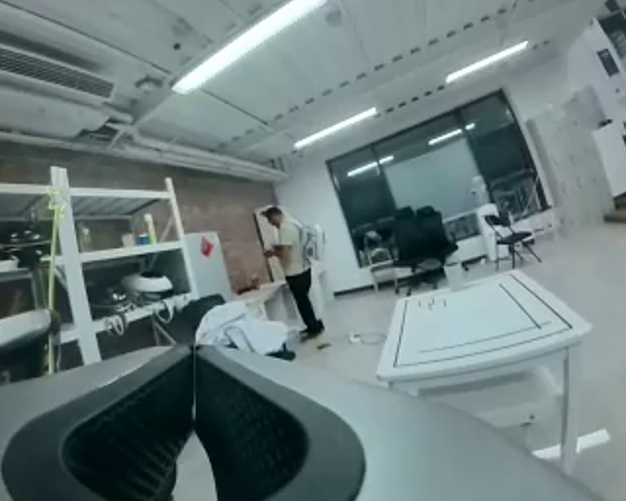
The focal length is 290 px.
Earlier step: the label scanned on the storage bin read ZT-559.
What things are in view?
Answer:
Man, white table, shelves, chairs, ceiling lights, window, gripper
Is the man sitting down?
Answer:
No, he is standing.
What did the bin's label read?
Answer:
The bin's label read ZT-559.
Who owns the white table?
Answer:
Can't tell from the photo.
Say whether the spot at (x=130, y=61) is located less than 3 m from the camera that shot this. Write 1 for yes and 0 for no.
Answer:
1
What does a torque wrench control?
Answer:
How tightly a bolt is turned
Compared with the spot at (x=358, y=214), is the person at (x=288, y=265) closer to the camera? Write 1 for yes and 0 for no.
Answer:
1
